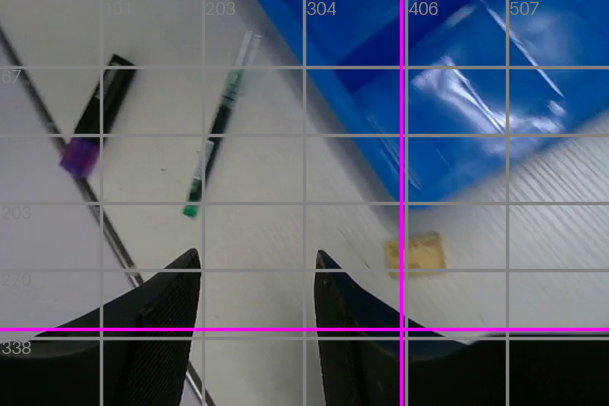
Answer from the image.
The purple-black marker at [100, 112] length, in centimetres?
10.4
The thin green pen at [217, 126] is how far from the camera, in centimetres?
31.4
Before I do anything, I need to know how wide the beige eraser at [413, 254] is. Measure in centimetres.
3.3
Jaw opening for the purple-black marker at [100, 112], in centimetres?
2.4
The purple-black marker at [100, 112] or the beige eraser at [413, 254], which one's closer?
beige eraser
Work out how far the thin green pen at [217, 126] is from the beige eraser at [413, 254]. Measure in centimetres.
16.4
